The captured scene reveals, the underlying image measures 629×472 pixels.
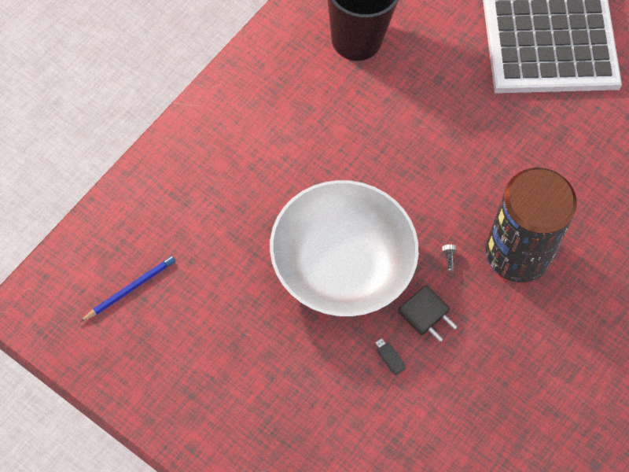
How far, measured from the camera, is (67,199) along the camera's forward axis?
2397mm

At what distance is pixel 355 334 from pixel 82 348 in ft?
0.843

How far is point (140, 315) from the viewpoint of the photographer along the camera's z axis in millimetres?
1416

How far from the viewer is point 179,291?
1428mm

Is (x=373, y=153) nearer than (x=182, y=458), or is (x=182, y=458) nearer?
(x=182, y=458)

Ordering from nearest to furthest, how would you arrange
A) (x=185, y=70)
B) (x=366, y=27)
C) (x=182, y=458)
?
(x=182, y=458) → (x=366, y=27) → (x=185, y=70)

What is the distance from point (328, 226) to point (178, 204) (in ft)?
0.485

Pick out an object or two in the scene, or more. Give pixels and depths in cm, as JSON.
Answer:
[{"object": "plug", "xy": [425, 311], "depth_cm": 141.6}, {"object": "bowl", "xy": [343, 248], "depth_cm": 145.1}]

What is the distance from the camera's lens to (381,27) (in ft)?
4.867

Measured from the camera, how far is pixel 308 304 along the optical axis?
1386mm

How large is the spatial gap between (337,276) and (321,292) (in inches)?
0.89

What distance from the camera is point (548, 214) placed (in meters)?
1.344

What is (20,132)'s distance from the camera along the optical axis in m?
2.443

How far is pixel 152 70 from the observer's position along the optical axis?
2504 millimetres

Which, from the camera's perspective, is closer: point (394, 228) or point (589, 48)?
point (394, 228)

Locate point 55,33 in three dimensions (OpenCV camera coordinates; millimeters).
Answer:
(-436, -341, 2525)

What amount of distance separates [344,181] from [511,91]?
0.217 metres

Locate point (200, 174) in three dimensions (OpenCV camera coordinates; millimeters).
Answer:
(-112, -61, 1481)
